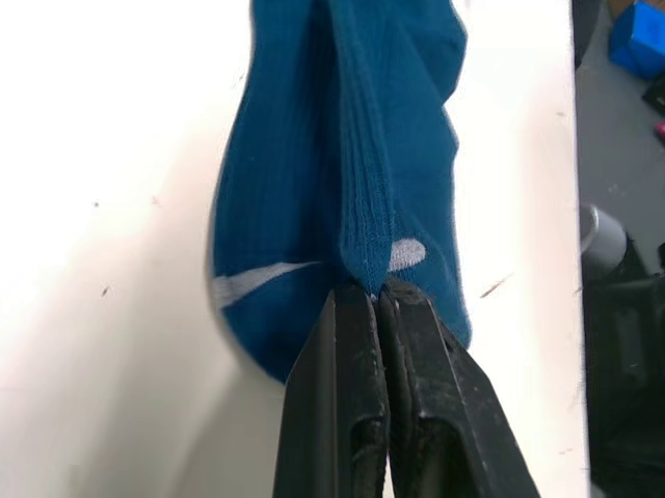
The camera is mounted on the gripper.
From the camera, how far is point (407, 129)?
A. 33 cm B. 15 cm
B.
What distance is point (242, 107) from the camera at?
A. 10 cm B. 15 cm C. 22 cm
B.
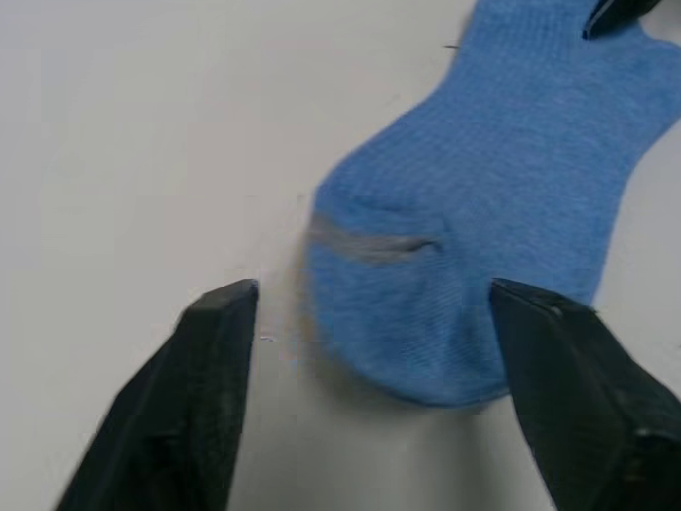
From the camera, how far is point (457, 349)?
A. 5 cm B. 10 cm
B.
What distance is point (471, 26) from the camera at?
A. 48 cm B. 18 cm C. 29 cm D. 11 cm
B.
